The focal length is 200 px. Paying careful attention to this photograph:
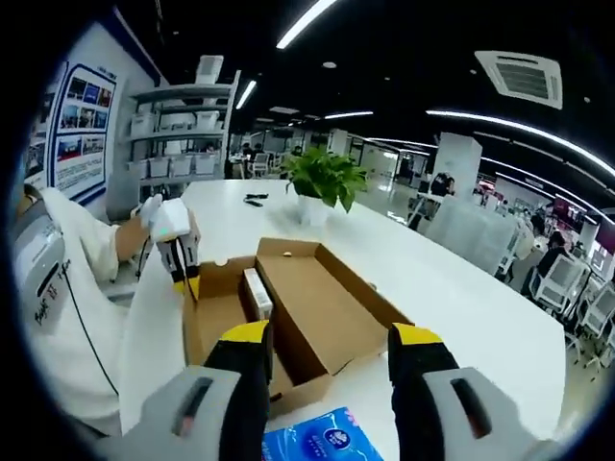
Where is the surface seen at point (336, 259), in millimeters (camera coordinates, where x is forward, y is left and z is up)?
(436, -28, -57)

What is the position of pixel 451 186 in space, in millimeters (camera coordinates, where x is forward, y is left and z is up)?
(4207, -3146, 1159)

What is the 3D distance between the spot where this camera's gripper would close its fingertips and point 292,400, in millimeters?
157

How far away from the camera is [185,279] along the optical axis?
0.306 meters

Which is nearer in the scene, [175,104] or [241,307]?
[241,307]

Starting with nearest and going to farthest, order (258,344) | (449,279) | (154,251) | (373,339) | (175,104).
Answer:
(258,344), (373,339), (154,251), (449,279), (175,104)

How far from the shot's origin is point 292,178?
836mm

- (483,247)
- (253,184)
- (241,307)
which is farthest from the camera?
(253,184)

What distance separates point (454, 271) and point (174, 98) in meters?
3.241

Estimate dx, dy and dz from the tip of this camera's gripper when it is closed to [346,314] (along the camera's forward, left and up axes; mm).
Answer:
(190, -26, -79)

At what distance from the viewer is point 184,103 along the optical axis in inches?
92.26

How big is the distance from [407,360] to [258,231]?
73.5 centimetres

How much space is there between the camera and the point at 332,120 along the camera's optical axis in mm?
4884

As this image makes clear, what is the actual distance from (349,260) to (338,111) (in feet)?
16.568

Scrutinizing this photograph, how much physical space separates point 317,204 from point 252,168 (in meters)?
4.655

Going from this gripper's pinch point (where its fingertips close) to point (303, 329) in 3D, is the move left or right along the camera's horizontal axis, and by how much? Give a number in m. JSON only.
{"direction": "left", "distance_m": 0.039}

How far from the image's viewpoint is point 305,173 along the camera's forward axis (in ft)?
2.466

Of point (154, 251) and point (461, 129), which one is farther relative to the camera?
point (461, 129)

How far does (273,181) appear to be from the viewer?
5.872 ft

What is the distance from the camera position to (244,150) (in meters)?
4.789

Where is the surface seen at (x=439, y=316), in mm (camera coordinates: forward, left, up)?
(426, -296, -212)

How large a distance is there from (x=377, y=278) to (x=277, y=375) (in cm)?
40.0

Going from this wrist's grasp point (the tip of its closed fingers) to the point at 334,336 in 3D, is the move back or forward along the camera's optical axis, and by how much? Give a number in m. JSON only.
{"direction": "forward", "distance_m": 0.131}

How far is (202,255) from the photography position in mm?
521

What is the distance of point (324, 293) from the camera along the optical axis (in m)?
0.359

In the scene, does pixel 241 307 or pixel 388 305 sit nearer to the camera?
pixel 388 305

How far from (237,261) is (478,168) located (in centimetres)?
556.0
